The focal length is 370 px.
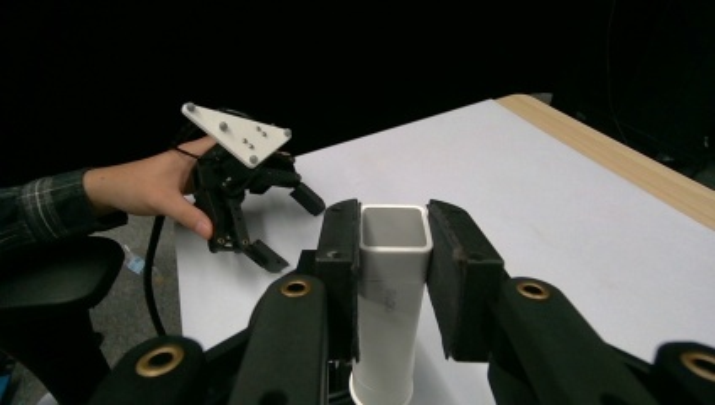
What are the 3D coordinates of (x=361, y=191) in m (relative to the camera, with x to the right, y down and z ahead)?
(0.007, -0.015, 0.449)

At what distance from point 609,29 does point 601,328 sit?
4.956 ft

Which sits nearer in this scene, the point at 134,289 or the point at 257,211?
the point at 257,211

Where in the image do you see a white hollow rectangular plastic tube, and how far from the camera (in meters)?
(388, 296), 0.104 meters

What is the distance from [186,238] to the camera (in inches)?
16.07

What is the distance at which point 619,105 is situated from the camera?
1.46 meters

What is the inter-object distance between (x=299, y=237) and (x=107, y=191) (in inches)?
7.40

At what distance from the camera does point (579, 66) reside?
4.822 feet

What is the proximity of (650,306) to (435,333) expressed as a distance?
18.4 cm

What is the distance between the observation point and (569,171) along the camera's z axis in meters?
0.45

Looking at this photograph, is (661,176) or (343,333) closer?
(343,333)

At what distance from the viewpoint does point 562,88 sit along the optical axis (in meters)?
1.50

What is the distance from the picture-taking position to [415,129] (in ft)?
1.79

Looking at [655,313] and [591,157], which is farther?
[591,157]

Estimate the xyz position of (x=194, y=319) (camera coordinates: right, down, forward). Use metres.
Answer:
(-0.147, 0.106, 0.331)

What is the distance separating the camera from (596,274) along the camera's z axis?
1.099ft

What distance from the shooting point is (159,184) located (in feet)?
1.11

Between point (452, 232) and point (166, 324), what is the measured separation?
4.180 feet
